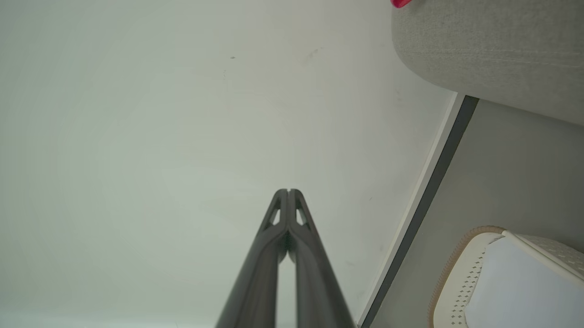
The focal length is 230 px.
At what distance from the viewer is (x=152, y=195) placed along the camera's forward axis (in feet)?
2.03

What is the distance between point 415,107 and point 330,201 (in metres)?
0.33

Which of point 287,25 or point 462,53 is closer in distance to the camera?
point 462,53

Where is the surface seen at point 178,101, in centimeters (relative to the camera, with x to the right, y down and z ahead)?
(-25.4, -18.5, 50.7)

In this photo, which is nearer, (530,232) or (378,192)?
(530,232)

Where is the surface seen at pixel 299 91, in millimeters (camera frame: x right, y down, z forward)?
(24, -210, 513)

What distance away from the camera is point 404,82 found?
516 mm

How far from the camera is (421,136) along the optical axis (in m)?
0.58

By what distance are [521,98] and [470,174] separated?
1.426ft

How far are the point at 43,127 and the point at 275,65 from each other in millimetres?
576

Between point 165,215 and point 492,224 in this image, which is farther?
point 165,215

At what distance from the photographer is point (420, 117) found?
0.56 m

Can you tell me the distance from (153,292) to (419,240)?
0.96 m

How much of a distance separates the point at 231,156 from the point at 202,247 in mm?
341

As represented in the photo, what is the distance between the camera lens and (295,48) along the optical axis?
1.546ft

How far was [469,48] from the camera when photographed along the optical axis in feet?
0.68

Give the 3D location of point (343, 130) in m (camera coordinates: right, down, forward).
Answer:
(0.139, -0.130, 0.564)

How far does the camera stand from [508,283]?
1.227ft

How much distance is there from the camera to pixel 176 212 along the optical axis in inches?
25.70

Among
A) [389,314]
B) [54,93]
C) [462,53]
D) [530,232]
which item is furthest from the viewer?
[389,314]

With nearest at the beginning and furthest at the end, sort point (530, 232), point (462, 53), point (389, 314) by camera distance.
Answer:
point (462, 53), point (530, 232), point (389, 314)

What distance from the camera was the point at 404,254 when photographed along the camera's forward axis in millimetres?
782

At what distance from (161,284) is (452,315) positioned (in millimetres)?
887
